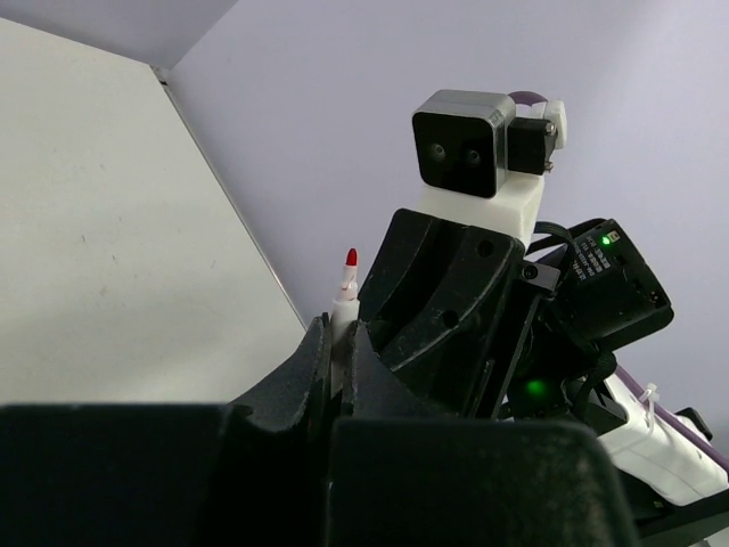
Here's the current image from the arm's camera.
**Question:** What's the depth of the surface at (631, 46) in this frame? (Unit: cm)
**Answer:** 57.9 centimetres.

**Question:** Estimate how far from the lens the surface at (612, 452) is. (Unit: cm)
**Answer:** 32.9 centimetres.

**Question:** Estimate depth: the surface at (82, 262). (Unit: cm)
**Answer:** 45.9 centimetres.

**Question:** Give the depth of the surface at (691, 57) relative to the camera. (Unit: cm)
**Answer:** 56.1 centimetres.

**Question:** Camera-to-surface at (32, 293) range? (Unit: cm)
**Answer:** 40.3 centimetres.

